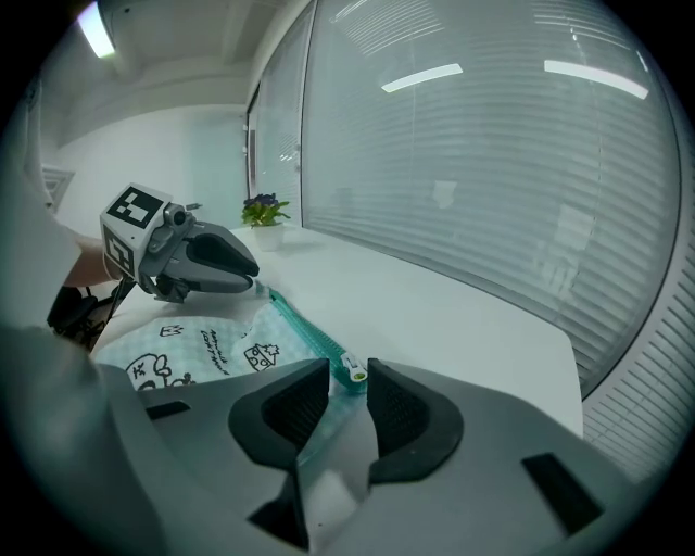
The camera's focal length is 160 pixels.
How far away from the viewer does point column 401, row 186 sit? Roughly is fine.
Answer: 14 inches
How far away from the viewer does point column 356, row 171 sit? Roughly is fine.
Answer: 18 inches
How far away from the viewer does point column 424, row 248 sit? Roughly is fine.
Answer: 14 inches
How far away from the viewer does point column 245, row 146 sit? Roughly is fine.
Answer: 66 inches
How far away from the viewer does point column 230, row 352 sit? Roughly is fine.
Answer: 5 inches
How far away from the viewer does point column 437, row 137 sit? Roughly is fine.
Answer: 10 inches
